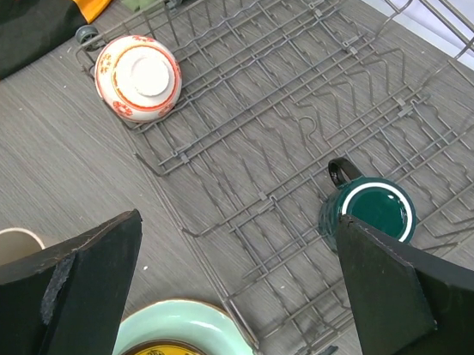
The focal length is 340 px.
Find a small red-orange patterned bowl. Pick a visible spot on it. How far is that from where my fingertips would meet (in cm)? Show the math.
Where the fingertips would meet: pixel (236, 221), depth ≈ 14.9 cm
Small red-orange patterned bowl: pixel (136, 73), depth ≈ 39.8 cm
Forward = object depth - fingertip depth = 39.8 - 14.9 = 24.9 cm
Right of the fingertips ≈ -12.3 cm
Down from the fingertips ≈ -14.5 cm
Straight-line distance = sqrt(forward^2 + right^2 + down^2) = sqrt(24.9^2 + (-12.3)^2 + (-14.5)^2) = 31.3 cm
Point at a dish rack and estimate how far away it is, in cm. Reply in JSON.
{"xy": [303, 77], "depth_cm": 48.8}
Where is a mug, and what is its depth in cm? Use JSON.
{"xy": [377, 201], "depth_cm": 33.7}
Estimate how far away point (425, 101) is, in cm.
46.3
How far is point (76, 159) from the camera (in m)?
0.474
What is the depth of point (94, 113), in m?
0.493
